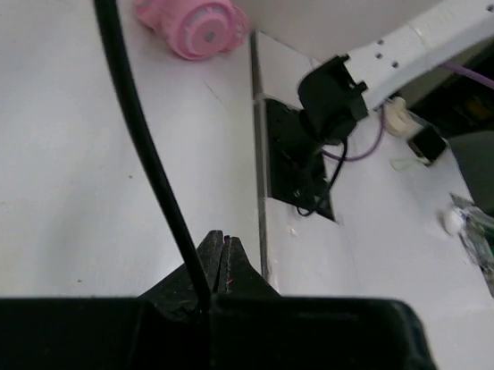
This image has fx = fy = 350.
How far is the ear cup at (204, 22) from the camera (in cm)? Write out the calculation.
Actual size ≈ 10.4 cm
Edges: (161, 22), (235, 22)
Apparent size = 235 − 161 = 74 px
Distance = focal length × actual size ÷ apparent size = 350 × 10.4 ÷ 74 = 49.2 cm
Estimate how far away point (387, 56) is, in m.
0.396
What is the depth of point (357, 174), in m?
0.614
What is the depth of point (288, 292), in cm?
40.4
